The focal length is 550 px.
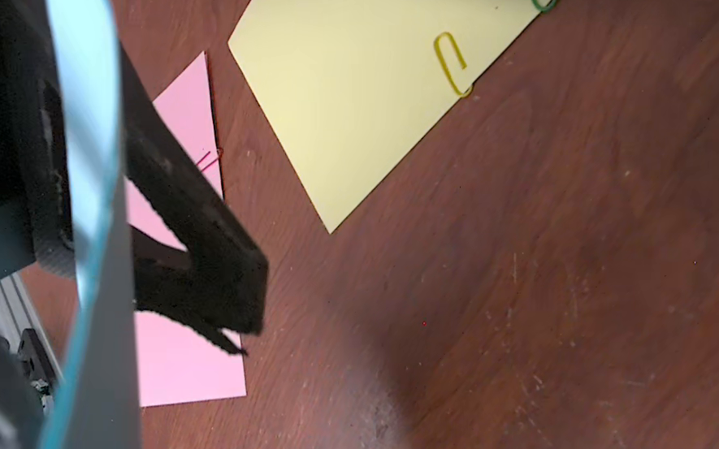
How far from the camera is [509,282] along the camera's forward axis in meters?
0.219

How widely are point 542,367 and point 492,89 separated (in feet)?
0.318

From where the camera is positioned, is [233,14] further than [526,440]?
Yes

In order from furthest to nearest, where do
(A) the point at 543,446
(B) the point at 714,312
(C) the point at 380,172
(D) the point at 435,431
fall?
(C) the point at 380,172 → (D) the point at 435,431 → (A) the point at 543,446 → (B) the point at 714,312

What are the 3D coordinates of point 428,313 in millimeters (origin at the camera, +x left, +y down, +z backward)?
(-25, 34, -237)

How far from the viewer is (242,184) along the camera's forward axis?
1.042 ft

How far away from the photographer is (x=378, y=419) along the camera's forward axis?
24.6cm

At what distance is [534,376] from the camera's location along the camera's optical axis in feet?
0.690

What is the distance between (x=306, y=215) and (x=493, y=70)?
0.105 meters

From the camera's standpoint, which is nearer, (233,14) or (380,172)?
(380,172)

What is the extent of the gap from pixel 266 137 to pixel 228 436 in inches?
6.40

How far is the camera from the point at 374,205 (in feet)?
0.847

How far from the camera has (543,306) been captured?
0.691ft

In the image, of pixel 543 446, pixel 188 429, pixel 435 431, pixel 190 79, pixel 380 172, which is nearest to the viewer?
pixel 543 446

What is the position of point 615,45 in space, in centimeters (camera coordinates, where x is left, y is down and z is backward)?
(-7.8, -5.3, -20.6)

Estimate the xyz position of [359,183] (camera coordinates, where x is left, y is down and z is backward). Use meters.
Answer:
(0.002, -0.018, -0.265)

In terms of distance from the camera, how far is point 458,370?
0.227 m

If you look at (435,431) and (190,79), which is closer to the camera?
(435,431)

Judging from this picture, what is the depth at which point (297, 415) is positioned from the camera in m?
0.275

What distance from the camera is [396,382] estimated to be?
24.3 cm

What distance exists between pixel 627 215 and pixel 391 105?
10.2 centimetres

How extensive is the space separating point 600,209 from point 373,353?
103 millimetres

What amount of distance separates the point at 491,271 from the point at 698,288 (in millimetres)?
60
